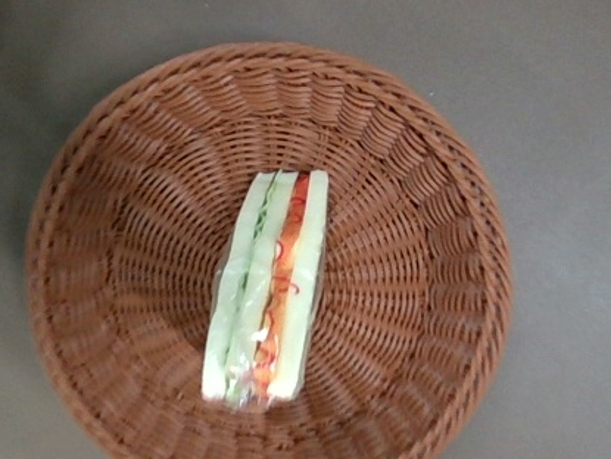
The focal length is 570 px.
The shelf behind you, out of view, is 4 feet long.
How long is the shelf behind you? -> 4 feet
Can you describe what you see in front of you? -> I see a brown woven basket sitting on a plain grey surface. Inside it is a wrapped sandwich with white bread and layers of green and orange-red filling.
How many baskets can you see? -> One
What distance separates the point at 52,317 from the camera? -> 13.7 inches
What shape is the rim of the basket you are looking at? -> Round
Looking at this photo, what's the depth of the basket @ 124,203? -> 14.9 inches
